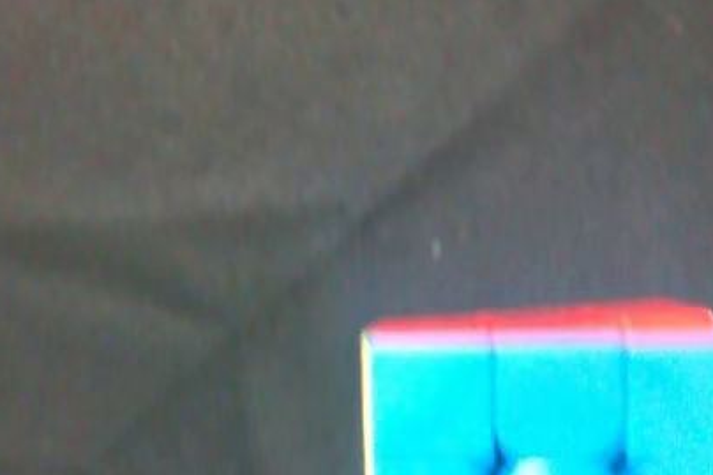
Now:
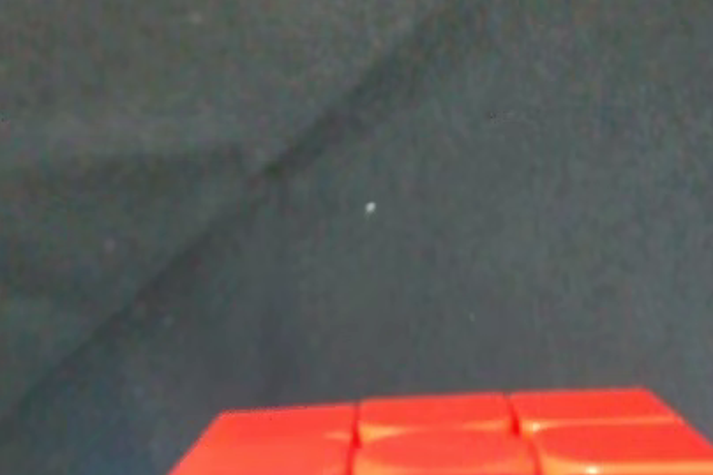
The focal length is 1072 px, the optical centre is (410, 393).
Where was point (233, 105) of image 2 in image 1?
[339, 172]
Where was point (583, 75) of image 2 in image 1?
[593, 153]
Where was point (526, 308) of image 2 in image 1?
hidden
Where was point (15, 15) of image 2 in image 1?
[185, 107]
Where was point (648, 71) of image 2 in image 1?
[640, 151]
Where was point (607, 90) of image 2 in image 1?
[611, 165]
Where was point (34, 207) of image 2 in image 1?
[190, 245]
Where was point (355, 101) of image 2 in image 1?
[427, 170]
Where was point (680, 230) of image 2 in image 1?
[665, 266]
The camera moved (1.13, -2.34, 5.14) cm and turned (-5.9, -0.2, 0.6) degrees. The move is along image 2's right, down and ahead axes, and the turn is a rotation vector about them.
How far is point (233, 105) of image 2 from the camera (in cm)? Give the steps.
Match in image 1: (339, 172)
Lens distortion: small
With the camera's turn undone = (339, 172) rotated by (5.9, 0.2, -0.6) degrees = (338, 55)
Shift in x = 338 - 233 = 105 px
Pixels from centre = 338 - 410 = -72 px
Depth = (focal length * move right - pixels from centre * move ahead) / shift = (1072 * 1.13 - (-72) * 5.14) / 105 = (1211.36 - (-370.08)) / 105 = 1581.44 / 105 = 15.1 cm
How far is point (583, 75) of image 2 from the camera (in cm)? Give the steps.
Match in image 1: (593, 153)
Lens distortion: small
With the camera's turn undone = (593, 153) rotated by (5.9, 0.2, -0.6) degrees = (599, 32)
Shift in y = 32 - 75 = -43 px
Pixels from centre = 32 - 393 = -361 px
Depth = (focal length * move down - pixels from centre * move ahead) / shift = (1072 * (-2.34) - (-361) * 5.14) / (-43) = (-2508.48 - (-1855.54)) / (-43) = -652.94 / (-43) = 15.2 cm
